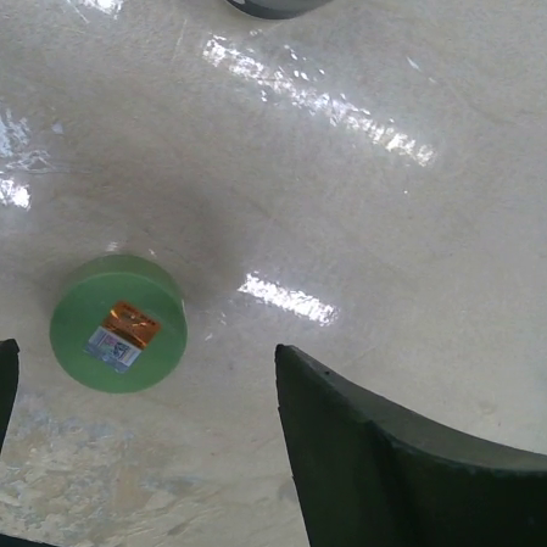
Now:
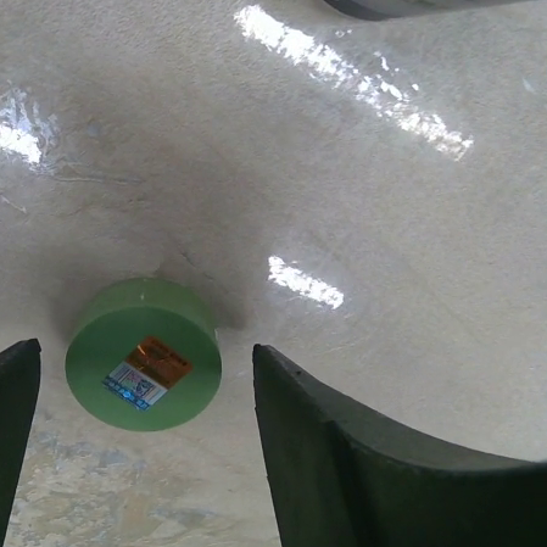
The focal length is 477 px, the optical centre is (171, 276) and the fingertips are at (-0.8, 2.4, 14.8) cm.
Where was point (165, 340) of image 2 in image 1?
[134, 304]
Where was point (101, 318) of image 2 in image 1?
[78, 288]
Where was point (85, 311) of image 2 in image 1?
[63, 286]
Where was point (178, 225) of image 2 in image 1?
[138, 205]
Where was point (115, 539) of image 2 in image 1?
[111, 514]
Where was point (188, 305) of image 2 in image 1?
[153, 273]
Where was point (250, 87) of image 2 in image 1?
[185, 82]
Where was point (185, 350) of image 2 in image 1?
[153, 311]
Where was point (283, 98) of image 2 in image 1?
[214, 89]
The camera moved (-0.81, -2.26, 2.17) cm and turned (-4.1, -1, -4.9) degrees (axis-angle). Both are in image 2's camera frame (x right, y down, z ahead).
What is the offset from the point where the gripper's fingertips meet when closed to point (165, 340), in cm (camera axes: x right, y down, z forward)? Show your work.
In image 1: (134, 304)
Lens distortion: small
With the camera's turn undone = (134, 304) rotated by (4.1, 1, 4.9) degrees = (142, 267)
Parallax in y = 267 - 340 = -73 px
Pixels from centre = 267 - 276 = -9 px
Depth = (focal length * move down - pixels from centre * move ahead) / parallax = (477 * (-2.26) - (-9) * 2.17) / (-73) = (-1078.02 - (-19.53)) / (-73) = -1058.49 / (-73) = 14.5 cm
Right of the camera = (x - centre x) * depth / focal length = (165 - 171) * 14.5 / 477 = -0.2 cm
Down from the camera = (y - centre y) * depth / focal length = (340 - 276) * 14.5 / 477 = 1.9 cm
Offset = (right, down, depth) - fingertips = (-0.2, 1.9, 14.5) - (-0.8, 2.4, 14.8) = (0.6, -0.5, -0.3) cm
Between the fingers? yes
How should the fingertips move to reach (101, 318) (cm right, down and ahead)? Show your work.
In image 1: (78, 288)
Lens distortion: small
With the camera's turn undone = (78, 288) rotated by (4.1, 1, 4.9) degrees = (87, 246)
Parallax in y = 246 - 318 = -72 px
Pixels from centre = 246 - 276 = -30 px
Depth = (focal length * move down - pixels from centre * move ahead) / parallax = (477 * (-2.26) - (-30) * 2.17) / (-72) = (-1078.02 - (-65.1)) / (-72) = -1012.92 / (-72) = 14.1 cm
Right of the camera = (x - centre x) * depth / focal length = (101 - 171) * 14.1 / 477 = -2.1 cm
Down from the camera = (y - centre y) * depth / focal length = (318 - 276) * 14.1 / 477 = 1.2 cm
Offset = (right, down, depth) - fingertips = (-2.1, 1.2, 14.1) - (-0.8, 2.4, 14.8) = (-1.3, -1.2, -0.7) cm
Between the fingers? maybe
